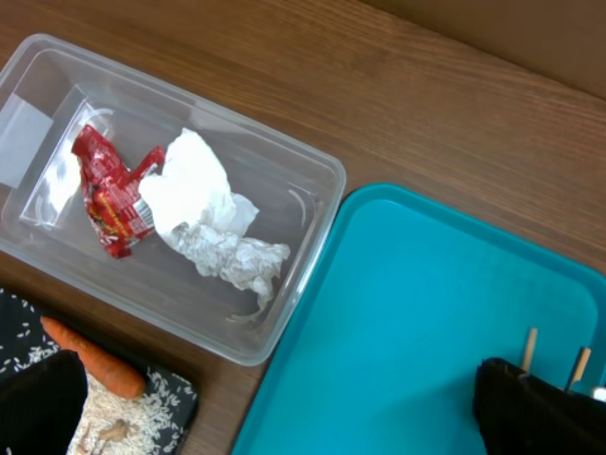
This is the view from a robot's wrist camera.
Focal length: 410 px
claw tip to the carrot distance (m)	0.36
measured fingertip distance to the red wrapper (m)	0.36
